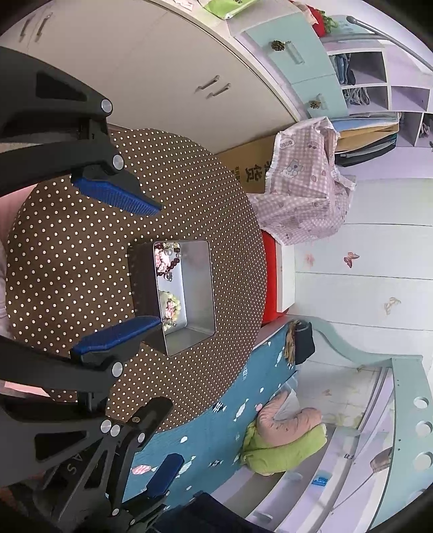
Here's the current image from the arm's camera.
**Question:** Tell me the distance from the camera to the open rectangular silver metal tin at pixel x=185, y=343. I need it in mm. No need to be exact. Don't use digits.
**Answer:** two hundred seventy-four millimetres

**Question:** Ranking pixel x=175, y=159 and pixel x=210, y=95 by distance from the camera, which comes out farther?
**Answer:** pixel x=210, y=95

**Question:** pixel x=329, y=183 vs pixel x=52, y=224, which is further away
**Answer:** pixel x=329, y=183

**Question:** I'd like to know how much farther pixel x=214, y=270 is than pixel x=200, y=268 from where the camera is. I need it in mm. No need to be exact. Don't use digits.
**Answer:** ninety-eight millimetres

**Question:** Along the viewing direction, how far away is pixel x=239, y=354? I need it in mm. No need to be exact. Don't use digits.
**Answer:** four hundred seventy-five millimetres

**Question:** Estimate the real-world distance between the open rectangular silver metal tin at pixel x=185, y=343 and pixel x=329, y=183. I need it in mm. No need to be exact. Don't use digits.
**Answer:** one thousand four millimetres

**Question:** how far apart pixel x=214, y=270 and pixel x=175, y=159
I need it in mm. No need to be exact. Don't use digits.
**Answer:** two hundred twenty-five millimetres

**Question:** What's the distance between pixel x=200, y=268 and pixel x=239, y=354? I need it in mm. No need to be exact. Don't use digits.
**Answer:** two hundred eighty-four millimetres

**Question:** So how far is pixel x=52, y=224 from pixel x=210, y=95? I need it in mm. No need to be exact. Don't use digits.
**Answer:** eight hundred fifty-four millimetres

